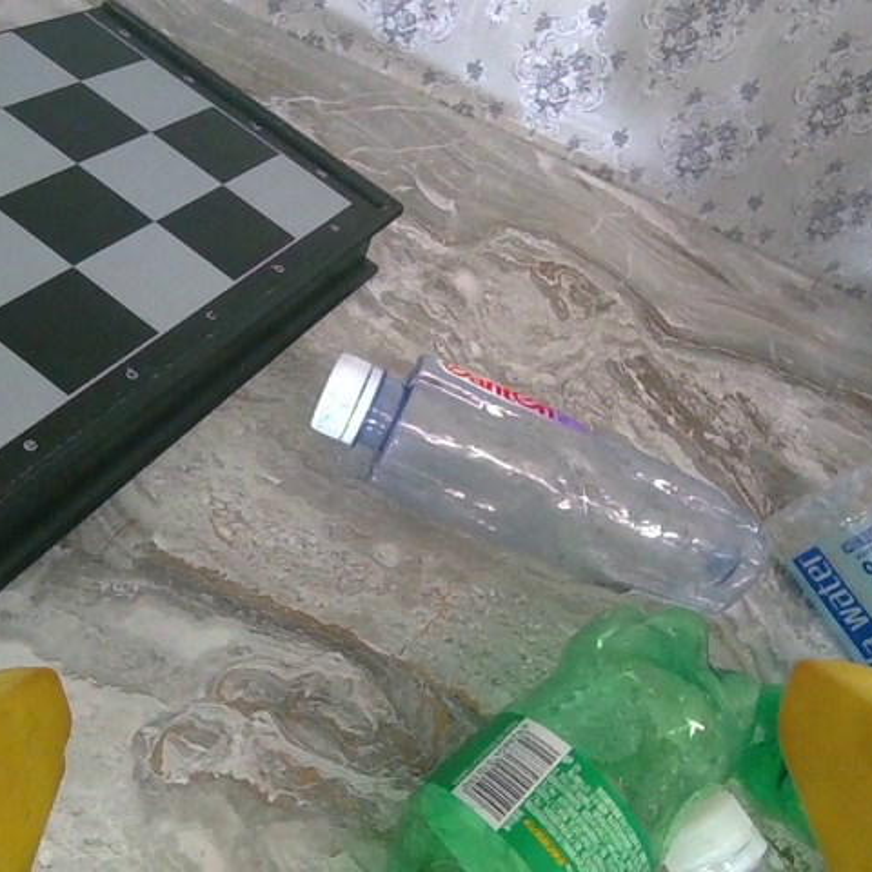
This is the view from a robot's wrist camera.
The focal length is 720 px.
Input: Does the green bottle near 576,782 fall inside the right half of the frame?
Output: yes
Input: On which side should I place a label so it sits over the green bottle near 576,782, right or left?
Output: right
